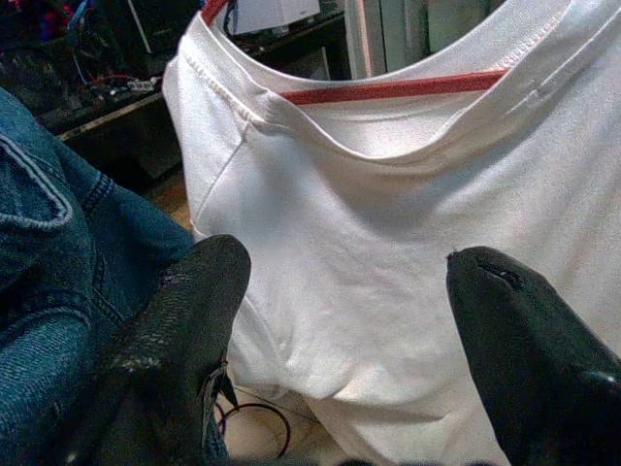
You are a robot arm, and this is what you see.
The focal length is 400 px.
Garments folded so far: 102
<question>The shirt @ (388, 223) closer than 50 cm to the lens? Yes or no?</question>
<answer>Yes.</answer>
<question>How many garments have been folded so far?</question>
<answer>A total of 102 garments have been folded so far.</answer>
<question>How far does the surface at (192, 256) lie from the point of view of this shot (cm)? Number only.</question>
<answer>8.6</answer>
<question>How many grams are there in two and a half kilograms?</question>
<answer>2,500 grams</answer>
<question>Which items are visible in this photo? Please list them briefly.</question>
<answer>White shirt, red hanger, blue denim garment, black gripper fingers, cables</answer>
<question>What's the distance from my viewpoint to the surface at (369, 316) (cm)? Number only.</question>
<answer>31.7</answer>
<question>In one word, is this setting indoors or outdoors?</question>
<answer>Indoors</answer>
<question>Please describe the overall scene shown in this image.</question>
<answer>A white shirt hangs on a red hanger directly in front of a gripper with two black fingers. A blue denim garment is on the left, and a dark, cluttered area with cables and equipment is visible in the background. Part of a light-coloured floor can be seen below.</answer>
